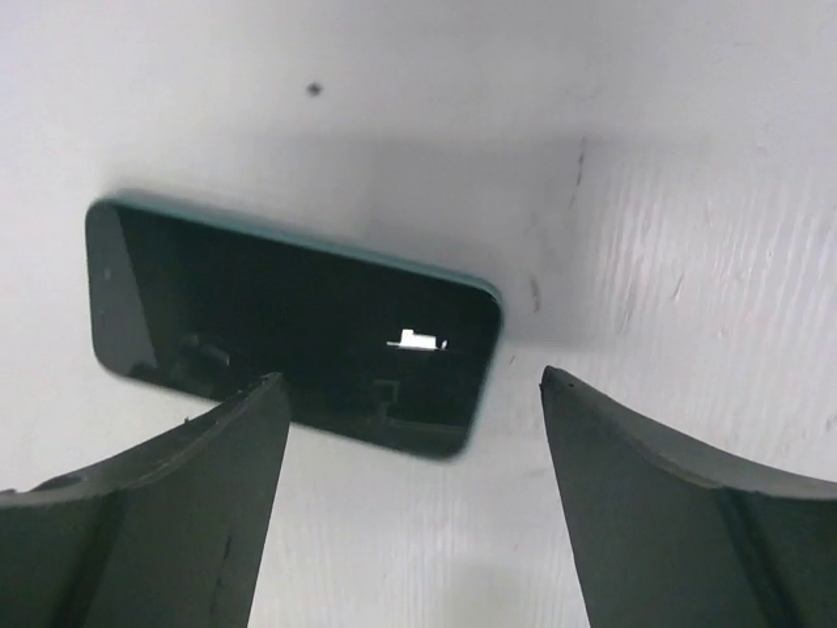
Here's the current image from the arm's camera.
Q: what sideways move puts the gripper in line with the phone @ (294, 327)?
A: 0.043 meters to the left.
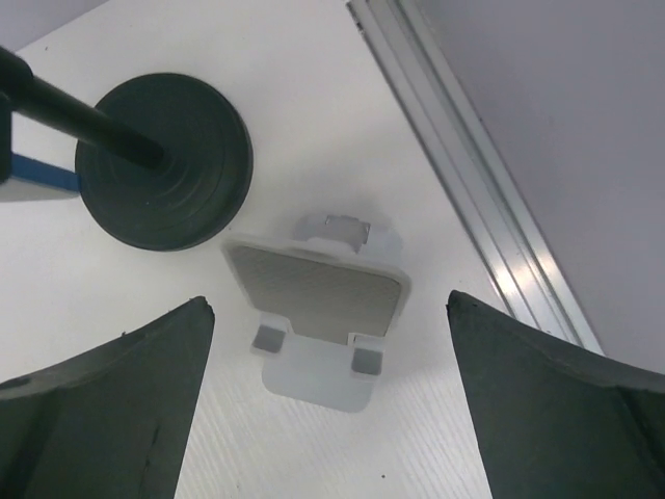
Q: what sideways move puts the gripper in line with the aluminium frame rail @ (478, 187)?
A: 0.095 meters to the right.
